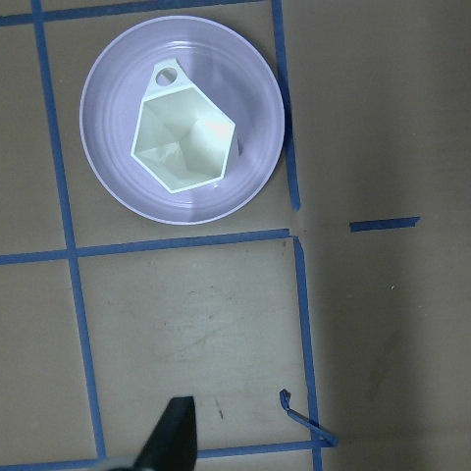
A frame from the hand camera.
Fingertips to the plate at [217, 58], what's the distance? approx. 38.7 centimetres
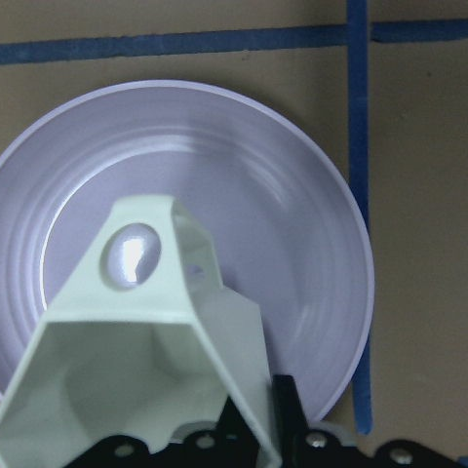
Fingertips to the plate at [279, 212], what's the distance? approx. 9.8 centimetres
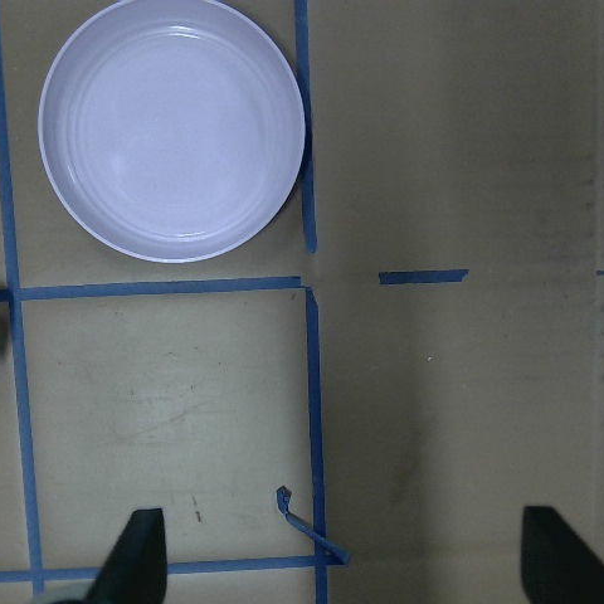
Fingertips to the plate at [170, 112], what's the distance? approx. 37.9 centimetres
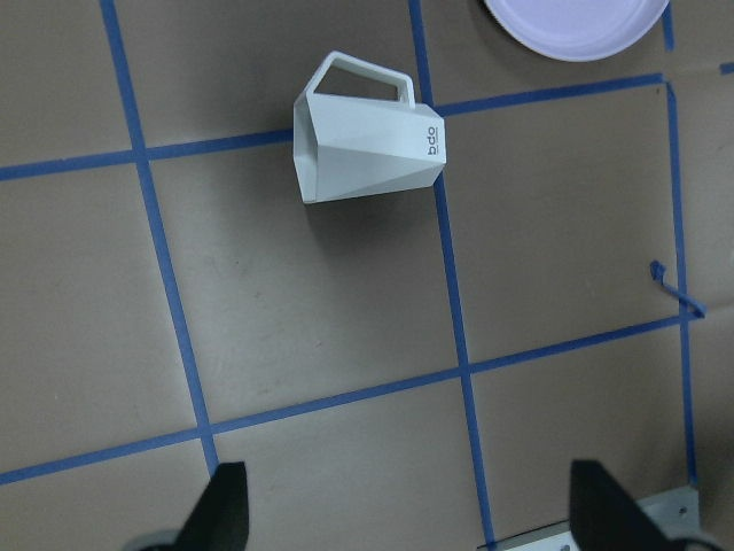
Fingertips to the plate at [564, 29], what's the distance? approx. 43.7 centimetres
